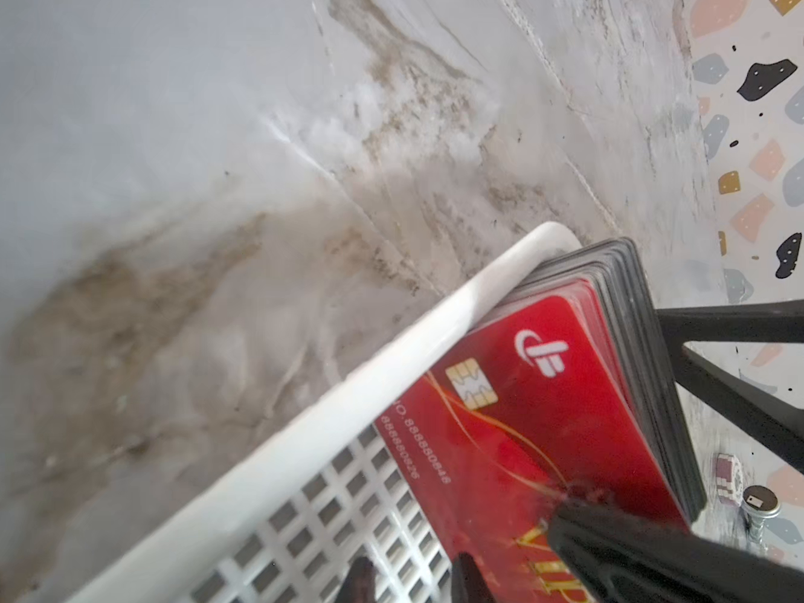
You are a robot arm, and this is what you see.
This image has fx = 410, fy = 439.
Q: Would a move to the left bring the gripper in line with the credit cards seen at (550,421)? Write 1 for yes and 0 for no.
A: 0
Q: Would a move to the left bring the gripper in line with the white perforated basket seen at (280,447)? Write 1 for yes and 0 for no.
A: 1
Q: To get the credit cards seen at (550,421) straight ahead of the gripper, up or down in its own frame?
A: up
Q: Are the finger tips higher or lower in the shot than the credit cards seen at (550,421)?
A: lower
